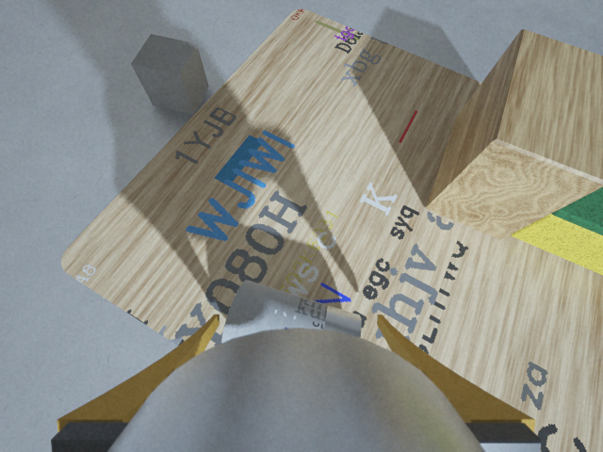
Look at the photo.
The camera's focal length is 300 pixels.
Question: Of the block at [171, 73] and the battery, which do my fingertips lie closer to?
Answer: Nearer: the battery

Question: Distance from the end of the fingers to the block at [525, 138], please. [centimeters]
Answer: Approximately 13.8 cm.

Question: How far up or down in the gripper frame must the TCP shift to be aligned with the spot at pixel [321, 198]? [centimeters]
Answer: I'd say 6.3 cm up.

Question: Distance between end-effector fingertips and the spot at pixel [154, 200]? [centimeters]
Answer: The gap is 11.9 cm.

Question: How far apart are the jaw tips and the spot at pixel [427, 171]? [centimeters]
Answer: 13.8 cm.

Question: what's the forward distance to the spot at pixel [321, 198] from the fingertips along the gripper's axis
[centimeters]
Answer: Approx. 4.8 cm.

